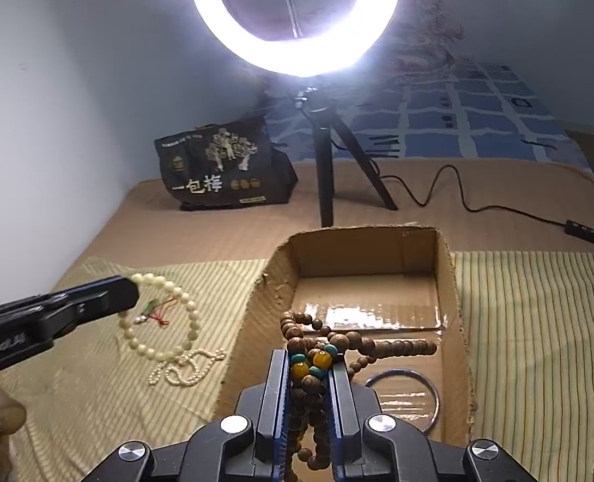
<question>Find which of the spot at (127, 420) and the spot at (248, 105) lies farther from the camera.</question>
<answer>the spot at (248, 105)</answer>
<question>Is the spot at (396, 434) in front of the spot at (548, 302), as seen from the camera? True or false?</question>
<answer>true</answer>
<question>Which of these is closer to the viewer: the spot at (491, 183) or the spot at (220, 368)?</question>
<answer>the spot at (220, 368)</answer>
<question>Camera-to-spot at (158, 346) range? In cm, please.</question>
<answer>~36.1 cm</answer>
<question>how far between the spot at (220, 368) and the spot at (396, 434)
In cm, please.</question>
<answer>~28.1 cm</answer>
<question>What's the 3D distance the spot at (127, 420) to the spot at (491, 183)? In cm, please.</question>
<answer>~57.6 cm</answer>
